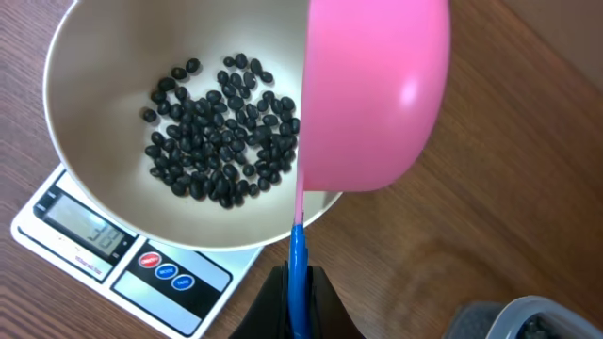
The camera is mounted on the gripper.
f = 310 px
Along the viewing direction, how far away is the pink scoop seen at column 377, row 94?
[A] 0.040 meters [B] 0.081 meters
Answer: [B] 0.081 meters
In terms of distance from the camera, does point column 424, row 35 exceed point column 416, row 323?
[A] No [B] Yes
Answer: [A] No
camera to point column 412, row 234 distance pls
[A] 0.521 meters [B] 0.290 meters
Answer: [B] 0.290 meters
Of the two, point column 595, row 236 and point column 15, row 78, which one is farther back?
[A] point column 15, row 78 [B] point column 595, row 236
Answer: [B] point column 595, row 236
How far is the pink scoop seen at column 377, row 94 located from point column 35, row 283?
[A] 0.495 meters [B] 0.270 meters
Answer: [B] 0.270 meters
Along the viewing direction, how far away is point column 71, row 132?
[A] 0.262 meters [B] 0.455 meters [C] 0.151 meters
Answer: [C] 0.151 meters
depth of point column 35, row 283
[A] 0.217 meters [B] 0.411 meters
Answer: [A] 0.217 meters
